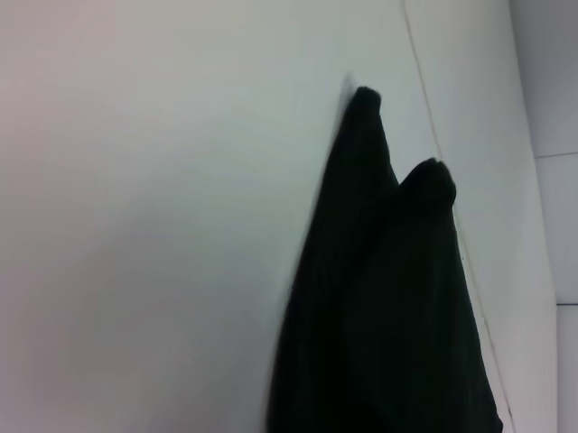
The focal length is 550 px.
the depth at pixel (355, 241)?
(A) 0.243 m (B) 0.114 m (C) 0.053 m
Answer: A
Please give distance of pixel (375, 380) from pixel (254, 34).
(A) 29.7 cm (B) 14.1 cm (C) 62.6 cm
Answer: B
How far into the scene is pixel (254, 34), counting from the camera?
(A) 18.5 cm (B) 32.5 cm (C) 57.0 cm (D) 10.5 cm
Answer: A
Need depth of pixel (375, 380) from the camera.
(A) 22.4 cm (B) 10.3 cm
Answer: A
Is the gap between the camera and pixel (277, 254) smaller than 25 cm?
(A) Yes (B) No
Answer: A
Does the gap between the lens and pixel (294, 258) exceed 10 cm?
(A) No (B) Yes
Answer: B
